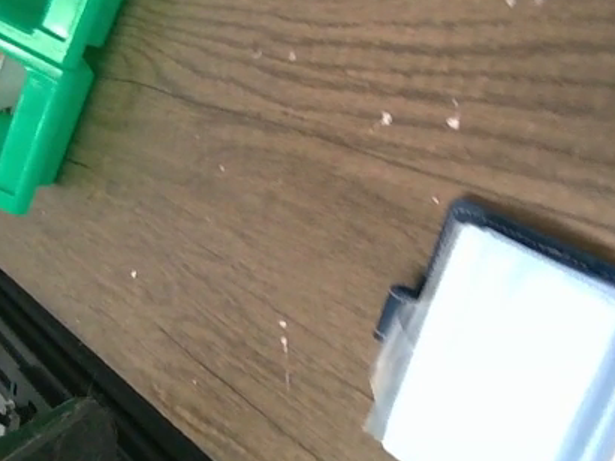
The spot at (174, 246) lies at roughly 35.1 cm from the camera.
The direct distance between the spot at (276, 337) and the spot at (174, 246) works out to 9.8 cm.
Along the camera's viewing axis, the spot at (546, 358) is 17.8 cm out.
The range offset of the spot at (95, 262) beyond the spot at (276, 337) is 13.2 cm.
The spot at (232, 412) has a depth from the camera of 31.0 cm.
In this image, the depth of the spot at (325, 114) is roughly 26.7 cm.
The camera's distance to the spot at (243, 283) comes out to 30.6 cm.
